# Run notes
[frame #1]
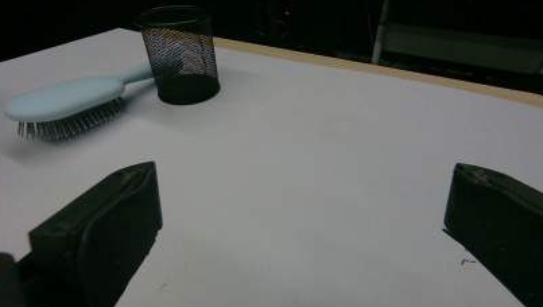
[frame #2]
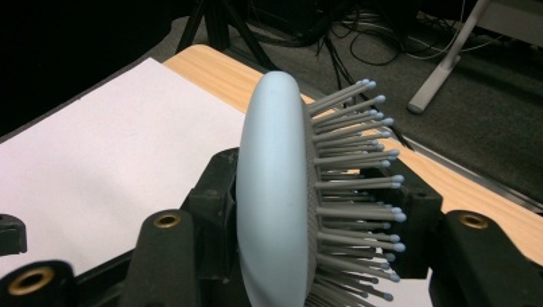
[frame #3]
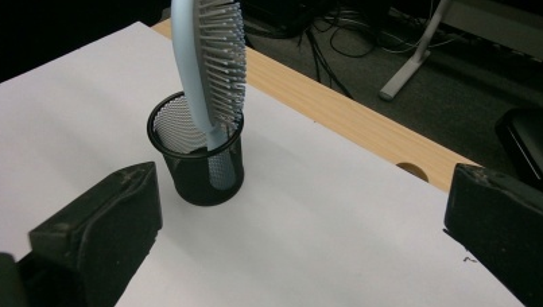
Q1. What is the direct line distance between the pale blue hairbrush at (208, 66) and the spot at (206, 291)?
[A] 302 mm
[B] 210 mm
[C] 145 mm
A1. B

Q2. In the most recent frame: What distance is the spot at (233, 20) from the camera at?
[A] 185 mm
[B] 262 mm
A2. A

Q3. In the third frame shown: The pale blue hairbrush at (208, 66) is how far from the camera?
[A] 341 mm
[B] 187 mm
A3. B

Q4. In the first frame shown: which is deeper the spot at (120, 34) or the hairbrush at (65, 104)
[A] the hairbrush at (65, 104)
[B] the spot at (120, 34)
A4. B

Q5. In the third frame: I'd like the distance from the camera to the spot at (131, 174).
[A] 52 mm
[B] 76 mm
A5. B

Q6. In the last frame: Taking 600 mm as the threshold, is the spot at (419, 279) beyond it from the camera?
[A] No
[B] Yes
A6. A

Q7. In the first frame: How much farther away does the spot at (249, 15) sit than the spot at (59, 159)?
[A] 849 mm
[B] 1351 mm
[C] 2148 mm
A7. B

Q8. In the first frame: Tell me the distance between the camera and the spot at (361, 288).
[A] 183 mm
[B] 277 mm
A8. A

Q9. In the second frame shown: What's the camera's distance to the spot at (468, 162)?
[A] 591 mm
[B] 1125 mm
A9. B

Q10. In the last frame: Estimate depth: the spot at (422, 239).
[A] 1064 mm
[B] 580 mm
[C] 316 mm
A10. C

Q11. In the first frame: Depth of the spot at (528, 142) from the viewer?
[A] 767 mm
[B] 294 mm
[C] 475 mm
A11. B

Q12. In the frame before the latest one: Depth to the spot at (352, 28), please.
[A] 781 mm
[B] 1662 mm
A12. B

